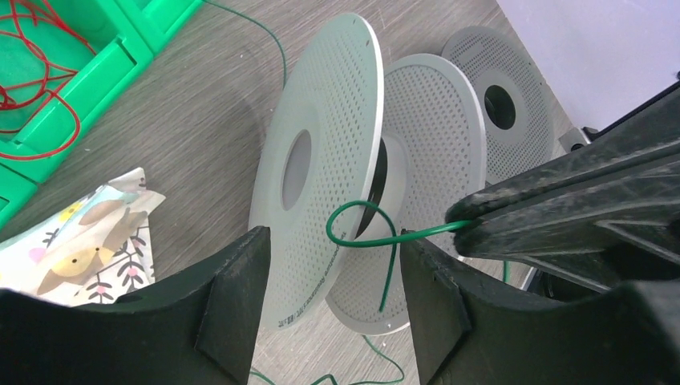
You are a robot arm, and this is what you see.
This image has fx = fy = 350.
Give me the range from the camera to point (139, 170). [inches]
About 9.7 inches
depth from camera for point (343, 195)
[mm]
About 153 millimeters
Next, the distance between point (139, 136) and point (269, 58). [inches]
About 5.6 inches
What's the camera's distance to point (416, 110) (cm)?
About 22.0 centimeters
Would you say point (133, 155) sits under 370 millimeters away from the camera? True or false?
True
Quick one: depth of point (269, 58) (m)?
About 0.343 meters
